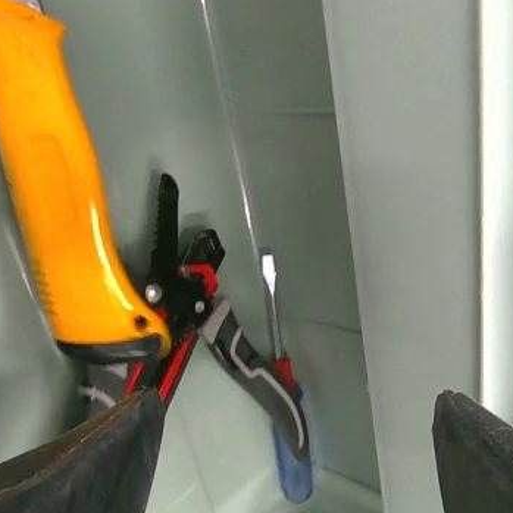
Of the yellow utility knife at (102, 319) and the blue screwdriver at (294, 472), the manipulator's fingertips sit nearer to the yellow utility knife.
